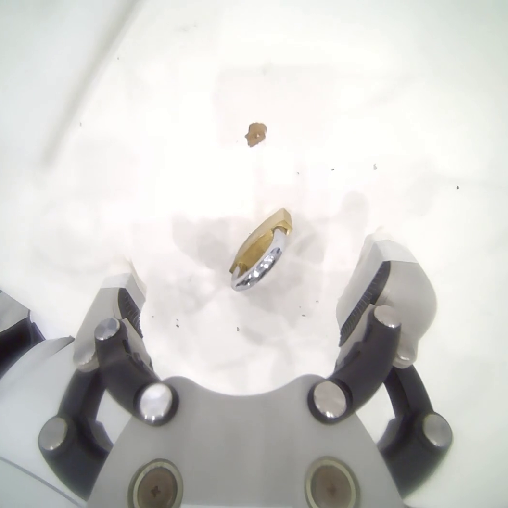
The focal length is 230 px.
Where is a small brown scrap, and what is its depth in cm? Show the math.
Pixel: (257, 134)
Edges: (251, 146), (260, 122)
Apparent span = √((260 − 251)² + (146 − 122)²) = 26 px
Physical span ≈ 1.5 cm
Depth = focal length × physical span ÷ apparent span = 230 × 1.5 ÷ 26 = 13.3 cm
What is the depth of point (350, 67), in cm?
12.1
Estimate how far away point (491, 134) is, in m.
0.123
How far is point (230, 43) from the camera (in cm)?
12.4
